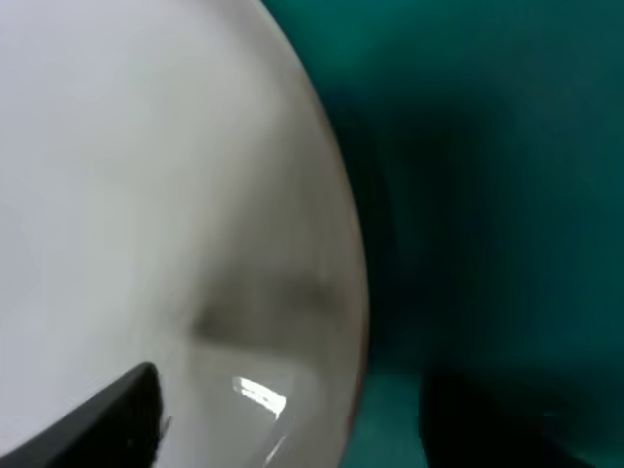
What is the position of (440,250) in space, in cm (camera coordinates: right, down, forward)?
(2.9, 0.4, 9.6)

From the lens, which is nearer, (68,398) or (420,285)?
(420,285)

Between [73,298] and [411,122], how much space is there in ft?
0.343

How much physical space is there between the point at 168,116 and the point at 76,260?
2.01 inches

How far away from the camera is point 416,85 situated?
0.301ft

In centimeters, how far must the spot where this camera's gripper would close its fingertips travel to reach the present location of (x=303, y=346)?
1.2

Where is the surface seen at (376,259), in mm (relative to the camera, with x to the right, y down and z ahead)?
(15, 6, 100)

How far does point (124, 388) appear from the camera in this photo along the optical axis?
3.04 inches

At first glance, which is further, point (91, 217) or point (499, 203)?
point (91, 217)

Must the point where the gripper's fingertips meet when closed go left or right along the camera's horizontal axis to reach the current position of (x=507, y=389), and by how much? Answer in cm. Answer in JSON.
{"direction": "right", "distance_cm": 5.0}

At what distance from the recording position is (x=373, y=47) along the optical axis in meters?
0.093

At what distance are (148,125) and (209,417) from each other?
0.080 meters

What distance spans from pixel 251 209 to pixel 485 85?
0.058 meters

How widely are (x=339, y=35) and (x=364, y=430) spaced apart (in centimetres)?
9.6

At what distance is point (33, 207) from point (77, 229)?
0.016 meters

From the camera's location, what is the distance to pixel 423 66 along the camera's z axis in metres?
0.091

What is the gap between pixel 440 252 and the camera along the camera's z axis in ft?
0.317

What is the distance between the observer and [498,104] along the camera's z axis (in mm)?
89

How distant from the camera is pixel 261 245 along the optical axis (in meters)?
0.103

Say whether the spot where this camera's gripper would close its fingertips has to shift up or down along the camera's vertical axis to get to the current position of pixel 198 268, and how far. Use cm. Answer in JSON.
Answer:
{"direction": "up", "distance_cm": 2.6}

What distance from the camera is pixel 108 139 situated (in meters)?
0.107

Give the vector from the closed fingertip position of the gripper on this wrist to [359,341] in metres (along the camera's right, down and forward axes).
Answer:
(0.017, -0.009, 0.007)

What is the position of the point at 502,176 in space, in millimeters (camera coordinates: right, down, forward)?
(40, -12, 91)

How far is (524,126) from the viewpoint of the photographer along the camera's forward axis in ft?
0.290
